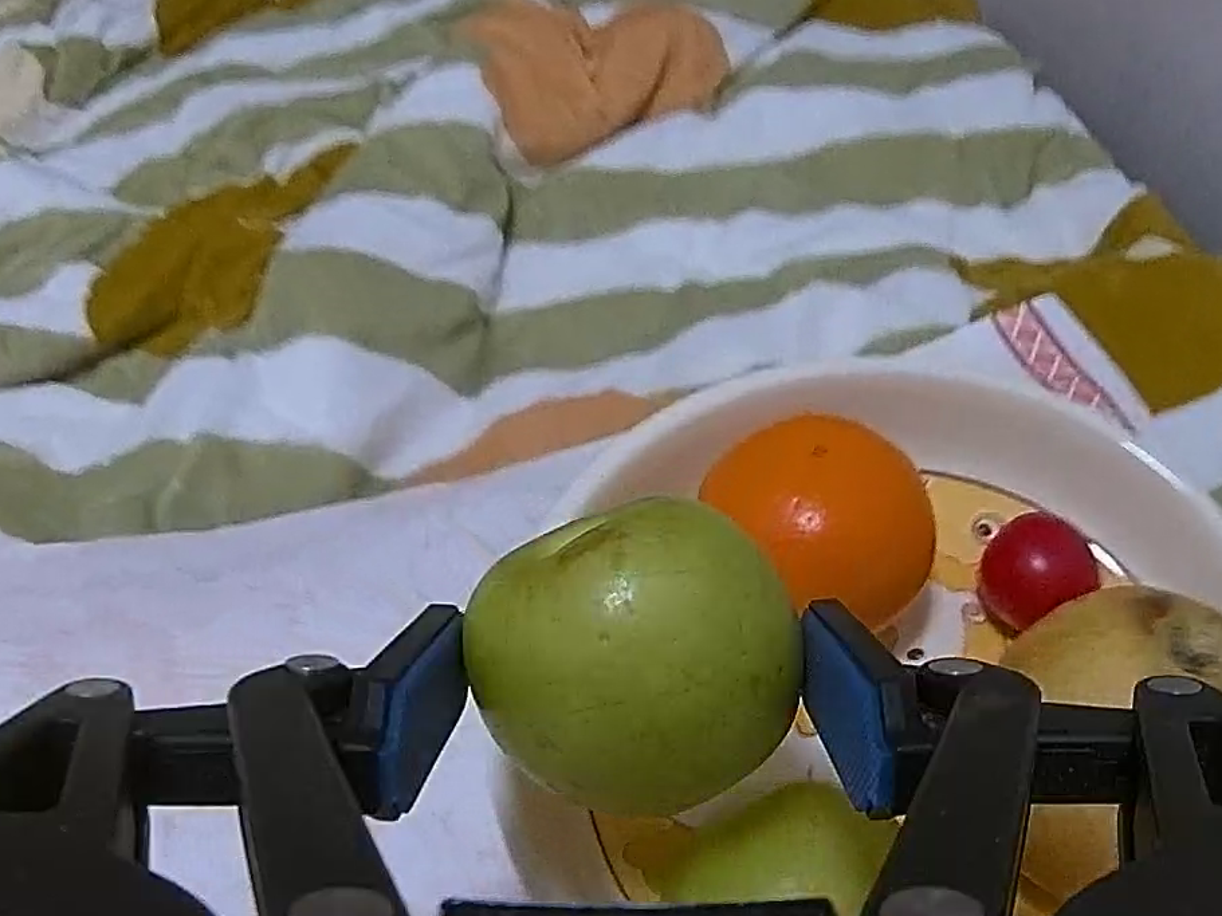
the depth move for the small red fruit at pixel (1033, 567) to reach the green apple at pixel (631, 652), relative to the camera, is closer
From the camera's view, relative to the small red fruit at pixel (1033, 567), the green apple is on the left.
